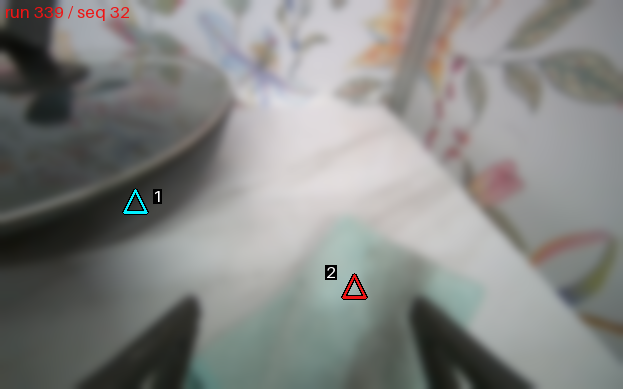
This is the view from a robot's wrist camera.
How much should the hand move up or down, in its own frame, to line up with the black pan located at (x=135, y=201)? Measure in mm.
up: 14 mm
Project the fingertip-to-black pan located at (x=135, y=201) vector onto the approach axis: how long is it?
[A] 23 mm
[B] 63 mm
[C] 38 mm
B
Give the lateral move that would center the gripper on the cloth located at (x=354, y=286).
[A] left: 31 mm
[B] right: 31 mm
B
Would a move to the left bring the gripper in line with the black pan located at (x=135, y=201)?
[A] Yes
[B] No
A
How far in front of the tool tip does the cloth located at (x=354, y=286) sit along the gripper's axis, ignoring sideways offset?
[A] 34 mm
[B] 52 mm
A
